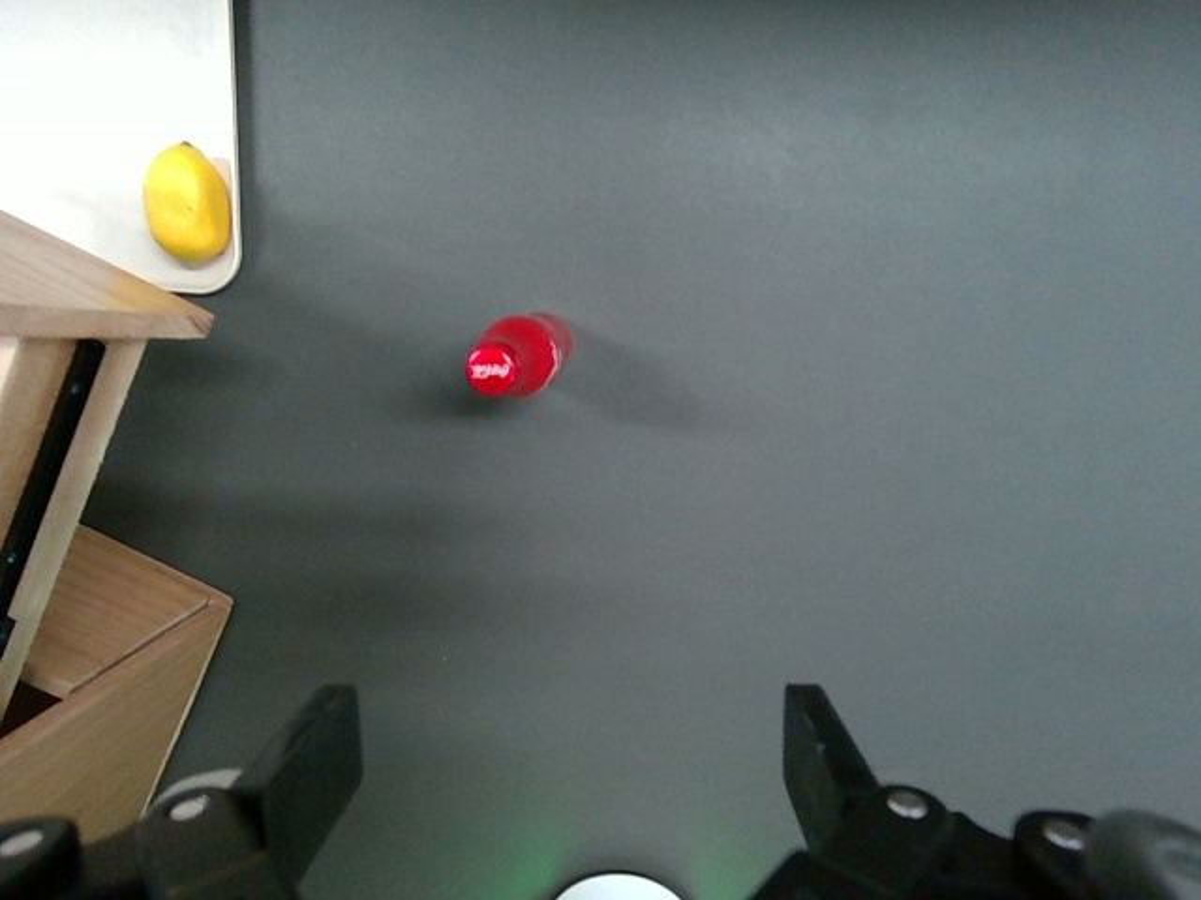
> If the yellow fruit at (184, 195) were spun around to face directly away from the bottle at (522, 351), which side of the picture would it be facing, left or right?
left
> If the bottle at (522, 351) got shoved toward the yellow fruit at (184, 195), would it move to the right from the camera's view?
no
